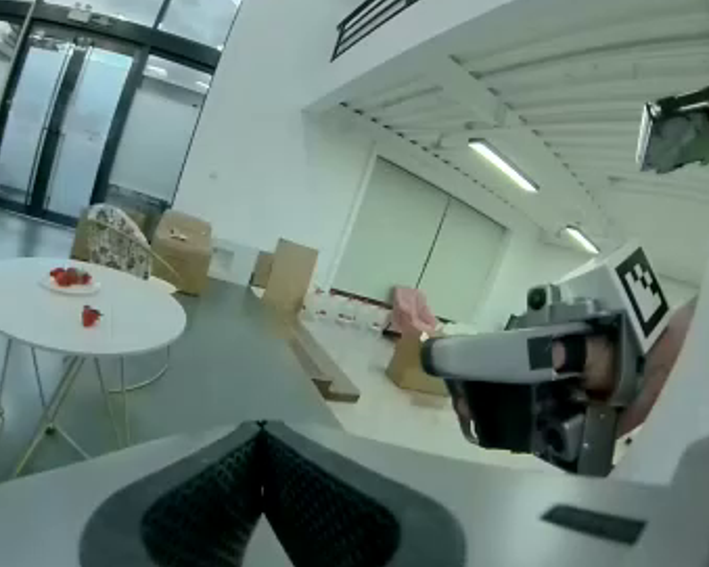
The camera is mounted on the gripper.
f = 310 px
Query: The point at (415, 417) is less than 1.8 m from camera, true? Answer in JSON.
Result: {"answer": false}
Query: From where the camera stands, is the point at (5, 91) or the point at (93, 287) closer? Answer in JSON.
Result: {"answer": "point at (93, 287)"}
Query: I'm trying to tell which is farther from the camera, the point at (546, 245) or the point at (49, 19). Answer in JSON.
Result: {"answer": "point at (546, 245)"}
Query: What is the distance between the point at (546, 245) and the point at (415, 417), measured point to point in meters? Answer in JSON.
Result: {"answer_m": 5.92}
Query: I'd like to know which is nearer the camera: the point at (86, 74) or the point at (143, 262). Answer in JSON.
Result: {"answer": "point at (143, 262)"}
